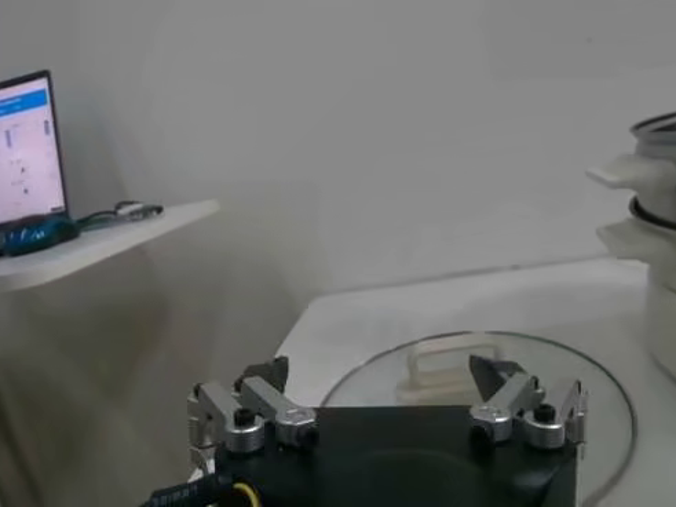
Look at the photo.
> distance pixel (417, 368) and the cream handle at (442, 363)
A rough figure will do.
about 1 inch
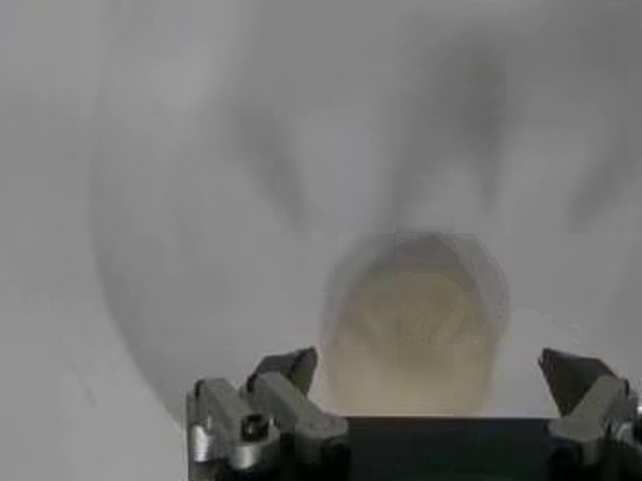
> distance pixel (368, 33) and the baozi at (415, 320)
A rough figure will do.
about 5 inches
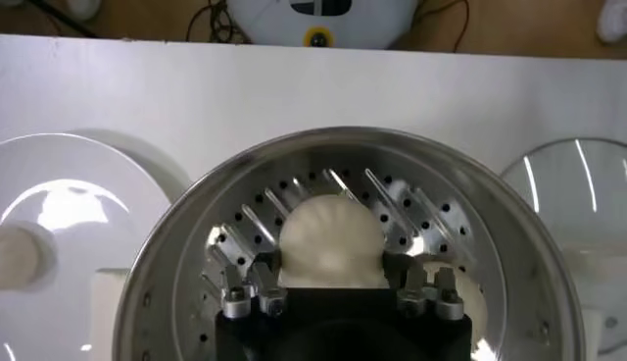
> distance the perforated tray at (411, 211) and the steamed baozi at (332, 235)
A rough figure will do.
about 3 inches
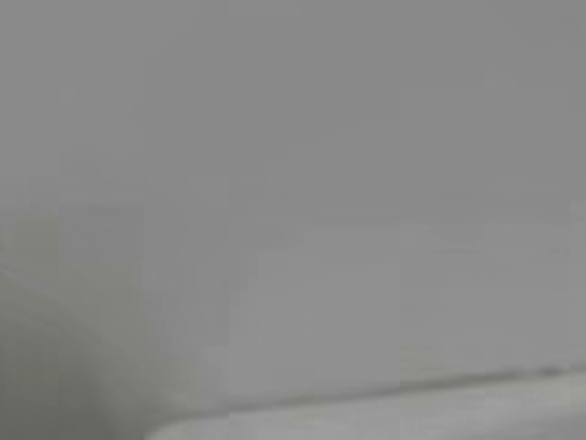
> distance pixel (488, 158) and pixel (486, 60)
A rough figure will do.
about 3 inches
